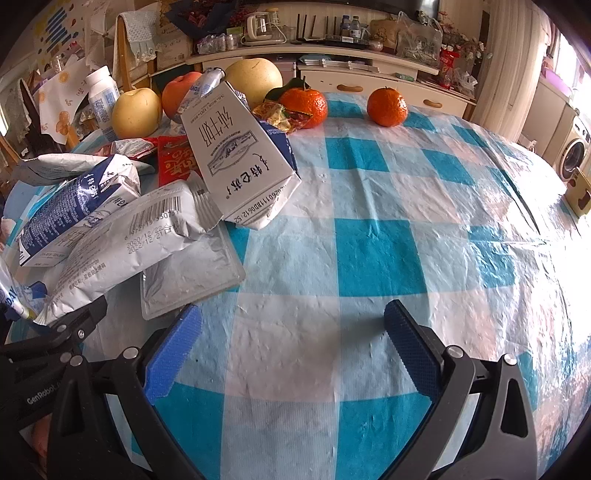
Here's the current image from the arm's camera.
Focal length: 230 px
Q1. Looking at this photo, would you say the reddish apple at [177, 94] is nearer to the camera than the white milk carton at [236, 158]? Yes or no?
A1. no

Q2. Quick one: depth of the silver wrapper at [122, 243]? Measure in millimetres. Just the number.
A2. 94

Q3. At what distance from the camera does the surface at [398, 284] appear? Measure in millimetres. Just the number.
A3. 121

Q4. Tell me how far into the scene the surface at [341, 317] sits, measured from the camera. Measure in millimetres. Just the number.
A4. 112

Q5. Which is farther out, the surface at [416, 248] or the surface at [482, 194]?
A5. surface at [482, 194]

Q6. In this picture, how far from the camera is the surface at [113, 182]? Measure in millimetres. Just the number.
A6. 117

